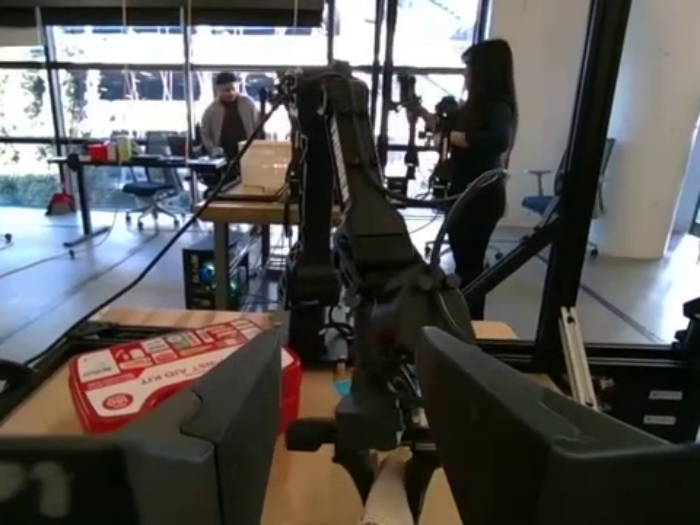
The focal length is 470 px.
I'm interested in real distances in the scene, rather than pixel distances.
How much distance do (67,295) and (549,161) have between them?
14.072ft

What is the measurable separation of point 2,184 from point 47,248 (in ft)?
4.125

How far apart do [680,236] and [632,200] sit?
2.400 feet

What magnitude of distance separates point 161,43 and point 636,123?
14.388 feet

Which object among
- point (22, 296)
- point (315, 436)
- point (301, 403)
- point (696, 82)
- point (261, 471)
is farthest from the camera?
point (696, 82)

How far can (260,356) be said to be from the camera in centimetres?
8.6

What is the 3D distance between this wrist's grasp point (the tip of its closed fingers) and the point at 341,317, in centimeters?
63.7

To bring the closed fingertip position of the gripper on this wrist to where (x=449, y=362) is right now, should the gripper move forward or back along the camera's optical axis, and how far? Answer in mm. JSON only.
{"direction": "back", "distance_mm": 23}

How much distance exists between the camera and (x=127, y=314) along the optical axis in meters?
0.863

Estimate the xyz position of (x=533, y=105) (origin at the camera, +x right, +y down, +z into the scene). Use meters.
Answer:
(1.685, -1.453, 4.528)

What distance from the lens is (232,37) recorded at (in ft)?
14.626

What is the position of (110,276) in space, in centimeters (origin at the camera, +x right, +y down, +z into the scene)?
(-183.1, 10.6, 345.1)

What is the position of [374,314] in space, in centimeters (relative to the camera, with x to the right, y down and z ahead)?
(1.9, 4.4, 40.4)

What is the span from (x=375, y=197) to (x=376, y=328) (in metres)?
0.147

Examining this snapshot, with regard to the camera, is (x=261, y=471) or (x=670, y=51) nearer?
(x=261, y=471)

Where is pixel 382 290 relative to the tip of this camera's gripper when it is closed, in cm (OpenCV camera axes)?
(2.7, 0.5, 30.6)

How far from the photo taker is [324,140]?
1.925 feet

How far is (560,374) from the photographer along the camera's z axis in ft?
2.405

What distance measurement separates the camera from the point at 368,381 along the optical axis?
0.407 metres

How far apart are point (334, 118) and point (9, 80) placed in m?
5.259

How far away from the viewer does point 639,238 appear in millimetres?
4477

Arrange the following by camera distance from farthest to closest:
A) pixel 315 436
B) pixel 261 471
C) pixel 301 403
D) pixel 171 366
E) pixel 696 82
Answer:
pixel 696 82 → pixel 301 403 → pixel 171 366 → pixel 315 436 → pixel 261 471

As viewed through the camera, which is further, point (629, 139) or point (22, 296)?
point (629, 139)

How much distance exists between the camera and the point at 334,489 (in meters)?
0.490

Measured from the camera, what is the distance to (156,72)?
4464mm

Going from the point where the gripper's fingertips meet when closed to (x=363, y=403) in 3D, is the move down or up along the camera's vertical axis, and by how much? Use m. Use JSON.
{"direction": "down", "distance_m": 0.096}

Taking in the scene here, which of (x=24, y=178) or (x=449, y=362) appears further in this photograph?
(x=24, y=178)
